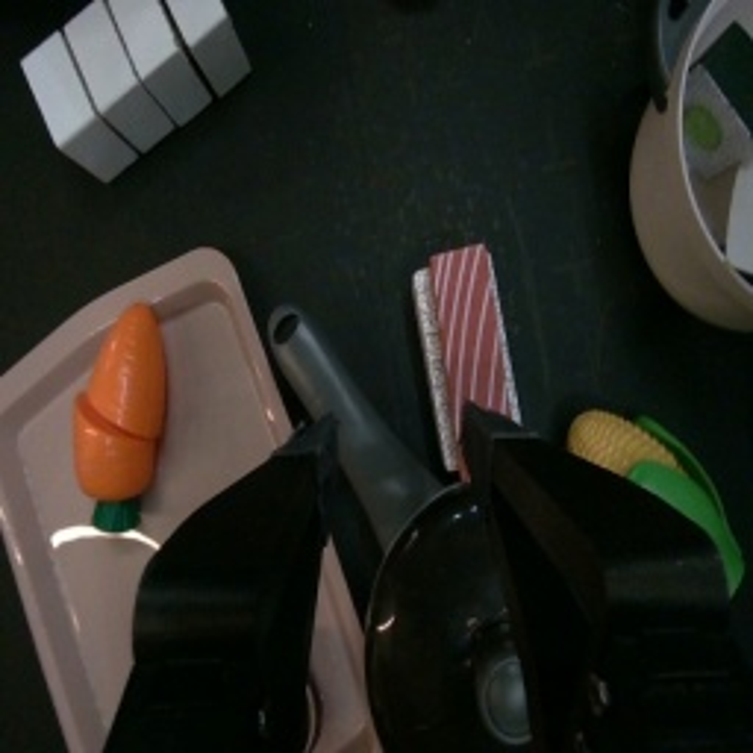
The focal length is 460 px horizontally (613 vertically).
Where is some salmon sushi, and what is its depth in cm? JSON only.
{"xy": [472, 333], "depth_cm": 20.5}
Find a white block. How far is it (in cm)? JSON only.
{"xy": [130, 75], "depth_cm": 21.4}
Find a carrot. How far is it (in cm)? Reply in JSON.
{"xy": [125, 398], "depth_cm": 21.5}
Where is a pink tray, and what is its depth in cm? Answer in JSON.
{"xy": [60, 589], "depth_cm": 23.9}
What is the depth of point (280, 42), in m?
0.253
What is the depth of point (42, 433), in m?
0.246
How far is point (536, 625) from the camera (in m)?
0.105
